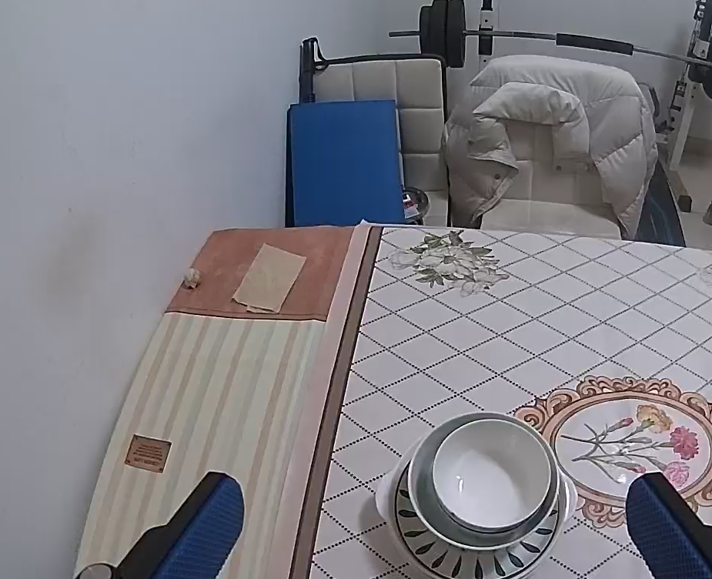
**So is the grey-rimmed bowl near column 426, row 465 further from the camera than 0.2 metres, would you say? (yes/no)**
Yes

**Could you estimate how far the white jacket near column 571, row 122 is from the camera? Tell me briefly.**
About 1.11 metres from the camera.

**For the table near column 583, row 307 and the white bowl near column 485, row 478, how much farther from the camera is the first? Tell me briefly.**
The table near column 583, row 307 is 0.23 metres farther back.

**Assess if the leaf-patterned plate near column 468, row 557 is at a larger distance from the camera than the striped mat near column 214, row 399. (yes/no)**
No

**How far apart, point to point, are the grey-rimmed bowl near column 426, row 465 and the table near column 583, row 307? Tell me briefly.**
About 0.38 metres, straight-line.

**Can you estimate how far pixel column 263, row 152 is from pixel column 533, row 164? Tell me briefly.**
Straight line: 0.73 metres.

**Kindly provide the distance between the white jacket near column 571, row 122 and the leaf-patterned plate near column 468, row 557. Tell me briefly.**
Looks like 1.10 metres.

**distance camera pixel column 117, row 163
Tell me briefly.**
It's 0.65 metres away.

